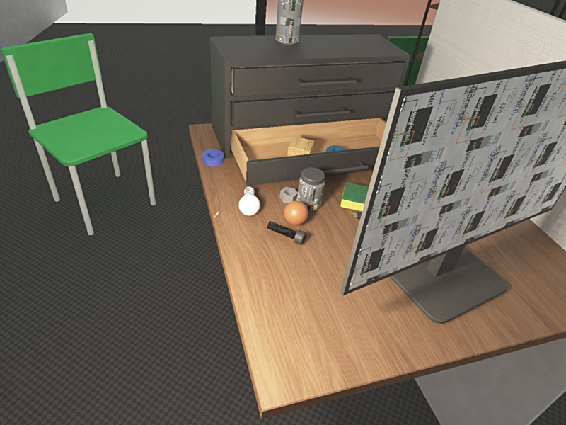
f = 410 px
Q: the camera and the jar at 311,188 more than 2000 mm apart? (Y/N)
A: N
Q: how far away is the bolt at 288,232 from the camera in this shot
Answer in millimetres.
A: 910
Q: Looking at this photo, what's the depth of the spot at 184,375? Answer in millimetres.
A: 1616
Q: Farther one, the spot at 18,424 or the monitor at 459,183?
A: spot at 18,424
